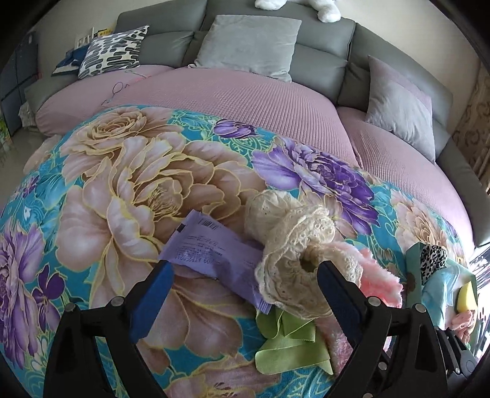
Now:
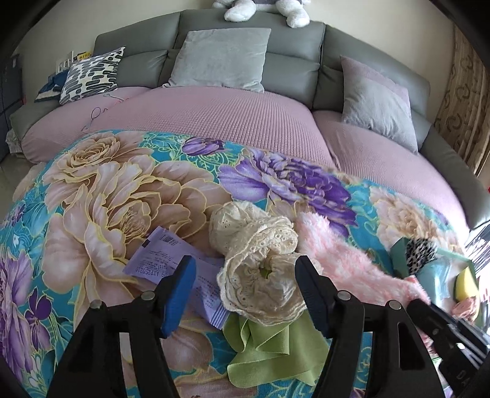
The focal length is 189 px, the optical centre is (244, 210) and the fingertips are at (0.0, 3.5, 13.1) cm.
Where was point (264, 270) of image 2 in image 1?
[304, 262]
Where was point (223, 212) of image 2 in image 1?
[262, 199]
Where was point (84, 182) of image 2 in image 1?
[107, 155]
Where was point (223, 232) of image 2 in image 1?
[262, 219]
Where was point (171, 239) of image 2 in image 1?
[210, 223]
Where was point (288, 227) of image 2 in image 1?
[326, 216]
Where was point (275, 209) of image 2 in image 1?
[307, 200]
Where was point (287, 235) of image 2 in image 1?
[326, 224]
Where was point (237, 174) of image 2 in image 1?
[270, 161]
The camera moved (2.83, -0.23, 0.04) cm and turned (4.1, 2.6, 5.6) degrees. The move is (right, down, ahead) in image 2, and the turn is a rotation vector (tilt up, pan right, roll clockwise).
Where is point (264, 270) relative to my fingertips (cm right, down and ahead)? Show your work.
In image 1: (304, 262)
Lens distortion: too large to triangulate
Estimated depth ≈ 12.9 cm
Right of the camera ≈ 1.4 cm
Down from the camera ≈ 4.3 cm
Offset = (right, down, depth) − fingertips = (1.4, 4.3, 12.9) − (0.0, 3.5, 13.1) = (1.4, 0.8, -0.2) cm
Between the fingers? yes
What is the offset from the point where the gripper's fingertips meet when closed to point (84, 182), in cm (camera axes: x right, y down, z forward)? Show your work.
In image 1: (107, 155)
Lens distortion: too large to triangulate
Estimated depth ≈ 20.6 cm
Right of the camera ≈ -24.3 cm
Down from the camera ≈ -4.3 cm
Offset = (right, down, depth) − fingertips = (-24.3, -4.3, 20.6) − (0.0, 3.5, 13.1) = (-24.3, -7.8, 7.5) cm
Between the fingers? no
